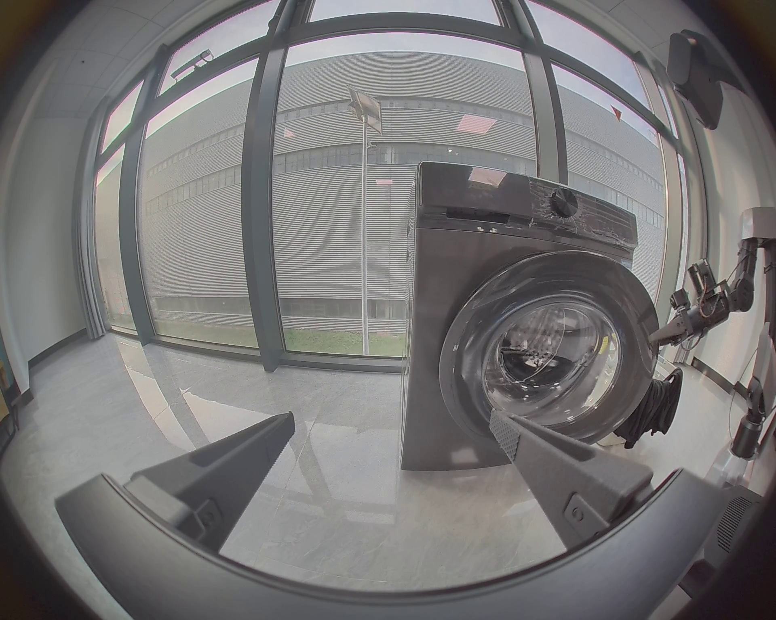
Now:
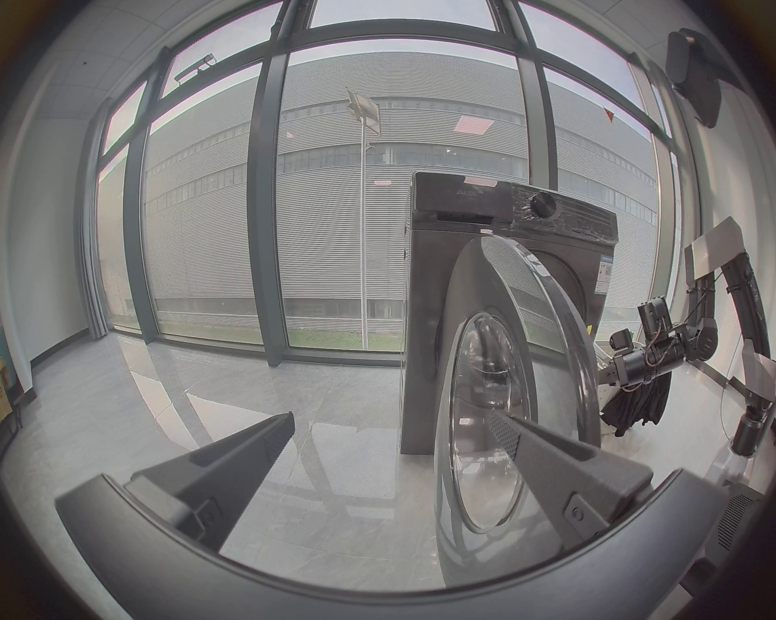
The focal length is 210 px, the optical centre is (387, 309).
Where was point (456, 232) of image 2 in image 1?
[467, 231]
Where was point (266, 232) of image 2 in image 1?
[262, 232]
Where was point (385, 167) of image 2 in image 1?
[387, 167]
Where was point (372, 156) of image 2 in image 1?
[373, 156]
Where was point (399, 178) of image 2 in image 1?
[401, 178]
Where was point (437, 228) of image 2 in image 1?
[444, 227]
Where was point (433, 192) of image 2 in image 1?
[443, 187]
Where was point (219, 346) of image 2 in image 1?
[215, 349]
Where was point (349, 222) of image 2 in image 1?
[348, 222]
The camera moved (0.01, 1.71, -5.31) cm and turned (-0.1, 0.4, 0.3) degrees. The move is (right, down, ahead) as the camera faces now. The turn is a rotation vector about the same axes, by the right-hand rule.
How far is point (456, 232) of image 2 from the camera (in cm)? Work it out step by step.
Same point in image 1: (467, 231)
Lens distortion: small
Corrected for the turn = (467, 231) rotated by (0.1, -0.4, -0.3) degrees = (465, 230)
Parallax in x = 465 - 456 = 9 px, too small to triangulate
Depth ≈ 40.2 cm
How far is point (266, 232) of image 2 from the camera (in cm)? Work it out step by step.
Same point in image 1: (262, 232)
Lens distortion: too large to triangulate
Depth ≈ 97.0 cm
